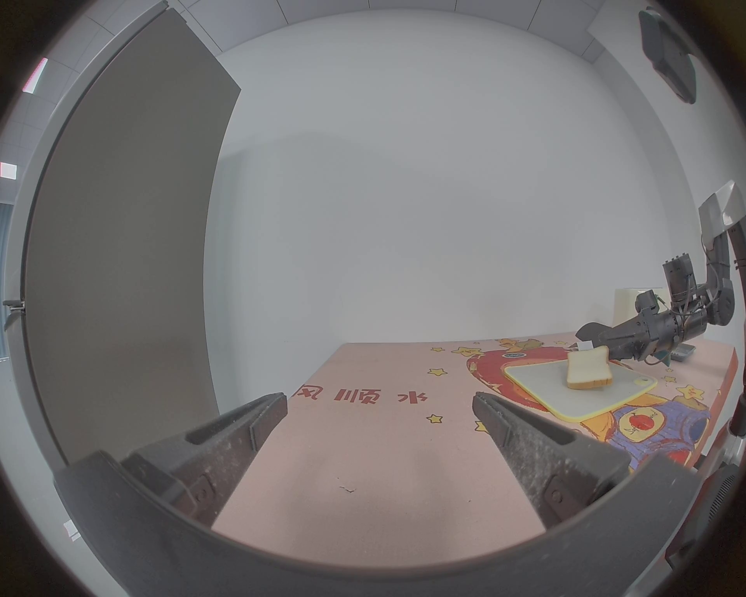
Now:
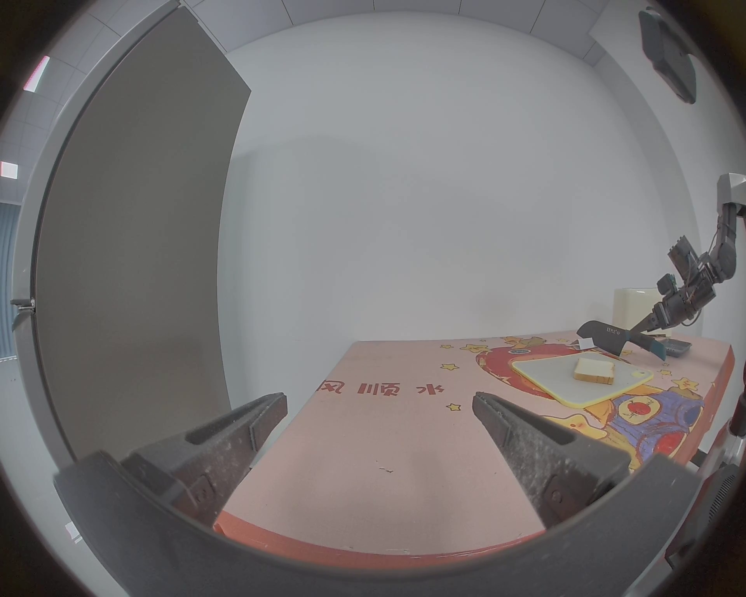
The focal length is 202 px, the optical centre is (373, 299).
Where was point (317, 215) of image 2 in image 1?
[305, 214]
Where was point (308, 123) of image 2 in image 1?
[299, 121]
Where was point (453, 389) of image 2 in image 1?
[437, 397]
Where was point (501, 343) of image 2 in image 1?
[496, 346]
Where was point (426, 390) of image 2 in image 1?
[407, 398]
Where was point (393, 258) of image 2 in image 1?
[382, 258]
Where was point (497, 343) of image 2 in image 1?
[491, 345]
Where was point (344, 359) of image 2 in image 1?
[329, 362]
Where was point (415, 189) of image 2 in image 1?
[406, 187]
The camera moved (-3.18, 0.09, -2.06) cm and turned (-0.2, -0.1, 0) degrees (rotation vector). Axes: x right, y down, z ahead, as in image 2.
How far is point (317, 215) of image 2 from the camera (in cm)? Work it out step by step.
Match in image 1: (305, 214)
Lens distortion: small
With the camera's turn undone = (305, 214) rotated by (0.2, 0.1, 0) degrees = (305, 213)
Parallax in x = 305 - 317 = -12 px
Pixels from centre = 305 - 373 = -68 px
Depth = (focal length * move right - pixels from centre * move ahead) / parallax = (202 * (-3.18) - (-68) * (-2.06)) / (-12) = (-642.36 - 140.08) / (-12) = -782.44 / (-12) = 65.2 cm
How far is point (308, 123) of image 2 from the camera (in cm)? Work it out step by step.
Match in image 1: (299, 121)
Lens distortion: too large to triangulate
Depth ≈ 63.7 cm
